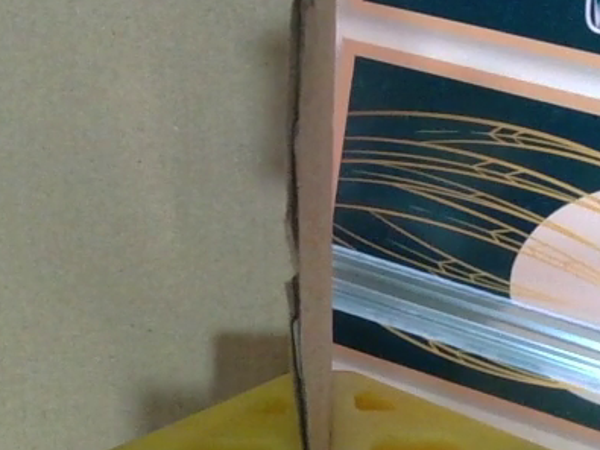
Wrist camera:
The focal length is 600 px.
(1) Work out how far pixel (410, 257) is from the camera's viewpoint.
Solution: Pixel (410, 257) sits about 55.9 cm away.
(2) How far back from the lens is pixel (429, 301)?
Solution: It's about 56.5 cm away.
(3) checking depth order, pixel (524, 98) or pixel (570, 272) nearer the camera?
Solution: Pixel (524, 98).
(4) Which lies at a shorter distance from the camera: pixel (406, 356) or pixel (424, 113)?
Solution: Pixel (424, 113) is nearer.
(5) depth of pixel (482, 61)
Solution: Around 39.4 cm.
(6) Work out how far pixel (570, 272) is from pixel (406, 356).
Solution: They're about 16.1 cm apart.
